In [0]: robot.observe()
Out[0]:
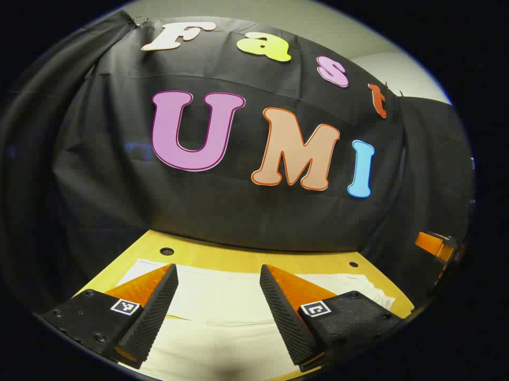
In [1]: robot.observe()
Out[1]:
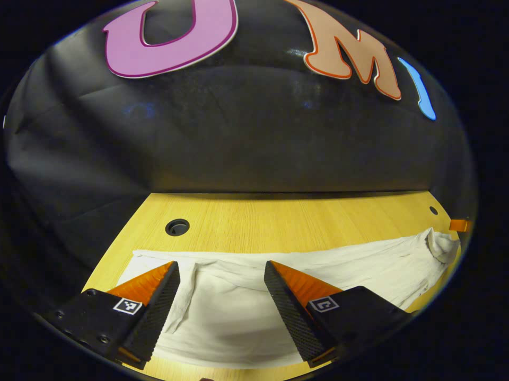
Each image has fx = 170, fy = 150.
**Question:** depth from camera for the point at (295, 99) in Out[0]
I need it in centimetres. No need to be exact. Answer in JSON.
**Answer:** {"answer_cm": 47}

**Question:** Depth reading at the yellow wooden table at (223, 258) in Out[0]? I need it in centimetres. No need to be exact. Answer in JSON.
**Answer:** {"answer_cm": 54}

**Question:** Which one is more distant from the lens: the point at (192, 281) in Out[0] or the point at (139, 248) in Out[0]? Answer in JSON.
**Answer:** {"answer": "point at (139, 248) in Out[0]"}

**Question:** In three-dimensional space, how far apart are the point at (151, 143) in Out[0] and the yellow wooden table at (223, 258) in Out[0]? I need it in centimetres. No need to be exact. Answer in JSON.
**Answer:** {"answer_cm": 51}

